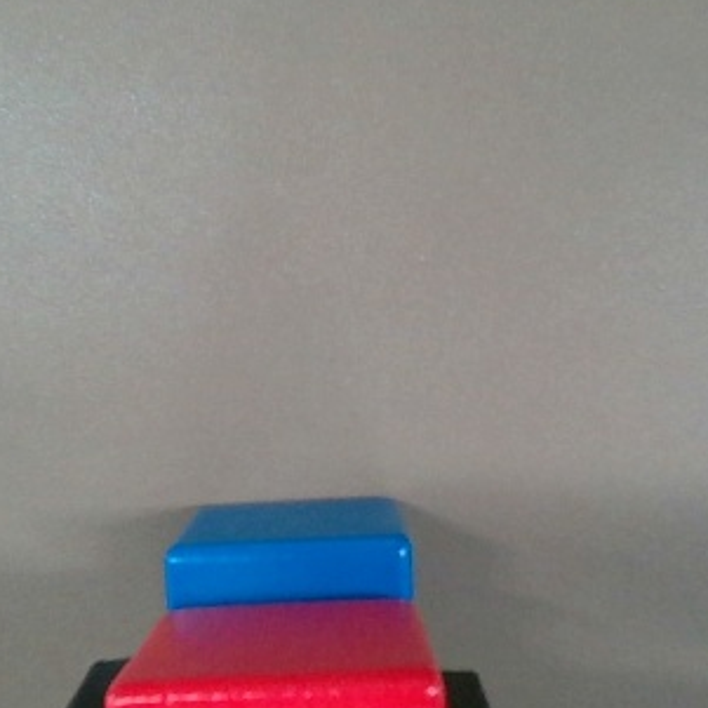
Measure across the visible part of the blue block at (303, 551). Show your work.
Actual size ≈ 4.8 cm
Endpoints: (169, 557), (411, 547)
Size in pixels = sqrt((411 - 169)^2 + (557 - 547)^2) = 242 px
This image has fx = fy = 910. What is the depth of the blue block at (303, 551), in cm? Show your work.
Depth = focal length * actual size / size in pixels = 910 * 4.8 / 242 = 18.0 cm
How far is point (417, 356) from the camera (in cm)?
22.6
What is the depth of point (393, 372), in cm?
22.6
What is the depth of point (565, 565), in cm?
23.0
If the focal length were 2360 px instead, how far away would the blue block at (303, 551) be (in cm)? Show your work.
Depth = focal length * actual size / size in pixels = 2360 * 4.8 / 242 = 46.8 cm
